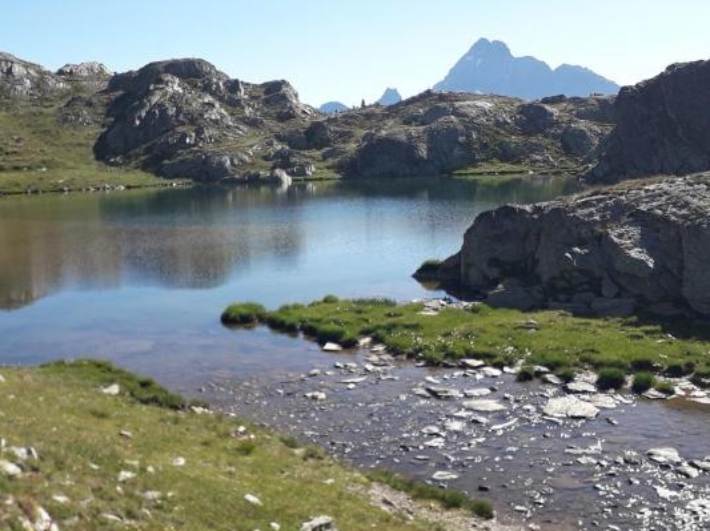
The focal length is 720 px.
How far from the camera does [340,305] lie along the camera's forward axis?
65.8 meters

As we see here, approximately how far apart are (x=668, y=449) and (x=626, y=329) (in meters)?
20.2

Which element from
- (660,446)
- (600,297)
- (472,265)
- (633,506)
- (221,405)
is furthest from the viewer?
(472,265)

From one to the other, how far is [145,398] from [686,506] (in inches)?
1061

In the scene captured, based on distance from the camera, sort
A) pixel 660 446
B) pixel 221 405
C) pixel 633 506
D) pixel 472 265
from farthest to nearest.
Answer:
pixel 472 265 > pixel 221 405 > pixel 660 446 > pixel 633 506

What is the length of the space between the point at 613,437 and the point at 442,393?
10248 mm

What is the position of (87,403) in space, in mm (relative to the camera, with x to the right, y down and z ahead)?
(-12729, 6587, 34027)

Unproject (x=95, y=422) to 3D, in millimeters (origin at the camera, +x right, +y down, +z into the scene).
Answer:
(-11031, 6674, 30421)

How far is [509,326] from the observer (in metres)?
56.2

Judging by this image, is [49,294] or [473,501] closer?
[473,501]

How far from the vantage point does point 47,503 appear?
17145 millimetres

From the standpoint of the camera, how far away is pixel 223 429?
35681 millimetres

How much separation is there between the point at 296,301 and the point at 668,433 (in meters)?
40.7

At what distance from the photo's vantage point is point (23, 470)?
18836mm

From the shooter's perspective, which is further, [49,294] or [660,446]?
[49,294]

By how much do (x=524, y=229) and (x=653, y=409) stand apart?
33.4m

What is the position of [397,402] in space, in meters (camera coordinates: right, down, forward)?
(2.48, 8.04, 42.70)

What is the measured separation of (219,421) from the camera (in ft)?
123

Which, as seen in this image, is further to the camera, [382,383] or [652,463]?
[382,383]

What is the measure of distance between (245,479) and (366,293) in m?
48.4

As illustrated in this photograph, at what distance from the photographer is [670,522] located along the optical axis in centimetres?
2836

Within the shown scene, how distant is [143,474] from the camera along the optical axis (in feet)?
76.4

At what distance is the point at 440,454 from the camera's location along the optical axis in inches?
1388
